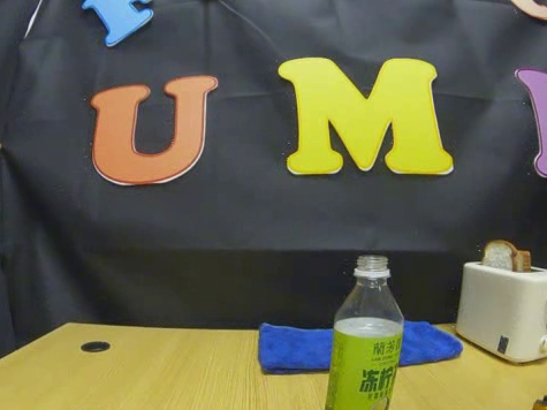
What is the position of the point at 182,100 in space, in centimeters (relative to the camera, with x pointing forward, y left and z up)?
(73.7, 17.9, 25.6)

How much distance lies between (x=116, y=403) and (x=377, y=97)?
734 mm

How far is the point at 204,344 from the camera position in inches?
21.17

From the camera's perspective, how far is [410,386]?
15.17 inches

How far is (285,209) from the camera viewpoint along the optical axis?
0.660 meters

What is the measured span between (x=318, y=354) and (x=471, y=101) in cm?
66.5

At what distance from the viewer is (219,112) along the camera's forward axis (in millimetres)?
721

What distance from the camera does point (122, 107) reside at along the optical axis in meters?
0.740

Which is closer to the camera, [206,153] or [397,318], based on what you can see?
[397,318]

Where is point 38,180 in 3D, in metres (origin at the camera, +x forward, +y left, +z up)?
(0.673, 0.492, 0.082)

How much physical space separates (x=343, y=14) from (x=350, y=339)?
2.681 ft

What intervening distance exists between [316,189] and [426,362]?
37.9 cm

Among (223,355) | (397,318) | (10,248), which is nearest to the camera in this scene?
(397,318)

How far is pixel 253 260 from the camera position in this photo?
64.0 cm

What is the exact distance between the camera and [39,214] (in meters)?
0.668

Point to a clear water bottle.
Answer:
(367, 349)

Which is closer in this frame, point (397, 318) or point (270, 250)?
point (397, 318)

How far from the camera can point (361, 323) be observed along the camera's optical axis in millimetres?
262
